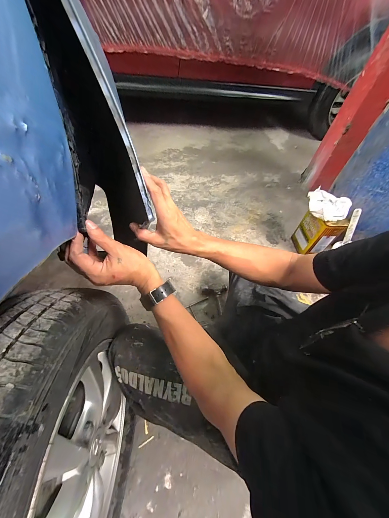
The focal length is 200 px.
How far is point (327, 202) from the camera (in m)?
0.86
